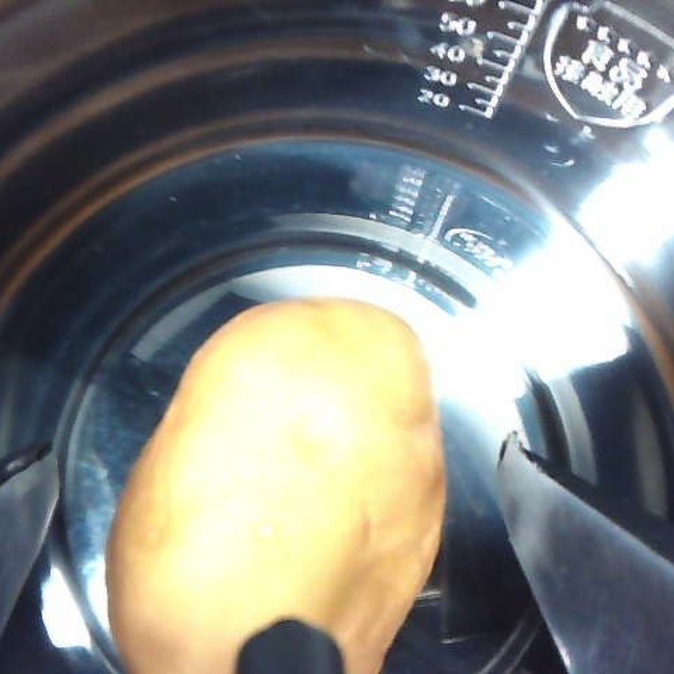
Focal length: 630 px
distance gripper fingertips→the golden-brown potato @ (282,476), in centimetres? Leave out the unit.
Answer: 3.4
